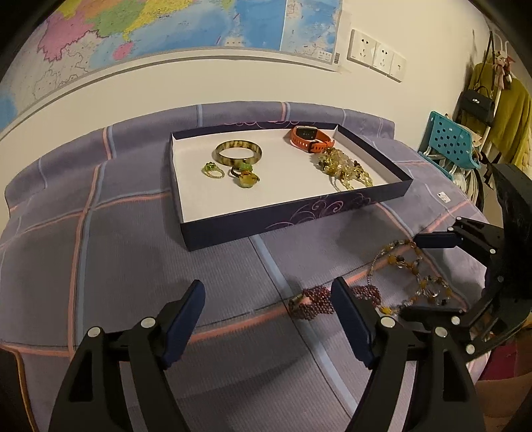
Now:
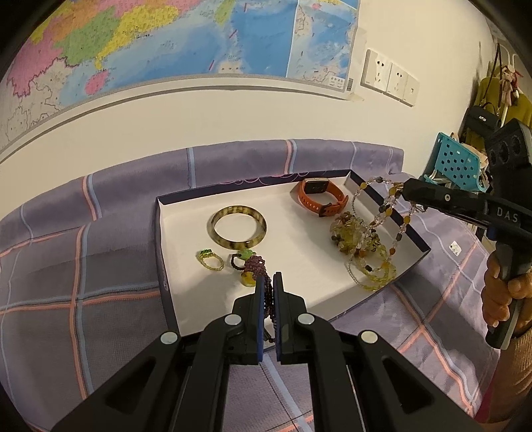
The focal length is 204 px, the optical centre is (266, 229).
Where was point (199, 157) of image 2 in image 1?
[207, 111]
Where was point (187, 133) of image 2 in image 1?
[197, 92]
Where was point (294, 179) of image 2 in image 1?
[286, 126]
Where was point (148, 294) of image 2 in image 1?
[159, 196]
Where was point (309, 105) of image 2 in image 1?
[300, 74]
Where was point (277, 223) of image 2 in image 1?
[271, 153]
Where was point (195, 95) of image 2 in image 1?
[204, 62]
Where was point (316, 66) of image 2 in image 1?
[306, 42]
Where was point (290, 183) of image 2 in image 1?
[284, 129]
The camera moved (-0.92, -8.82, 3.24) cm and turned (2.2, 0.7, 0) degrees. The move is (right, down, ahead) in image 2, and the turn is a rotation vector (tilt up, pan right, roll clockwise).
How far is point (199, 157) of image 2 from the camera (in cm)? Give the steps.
Same point in image 1: (207, 111)
Lens distortion: too large to triangulate
Depth ≈ 27.7 cm
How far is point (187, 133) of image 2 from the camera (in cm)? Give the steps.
Same point in image 1: (197, 92)
Lens distortion: too large to triangulate
Depth ≈ 26.1 cm
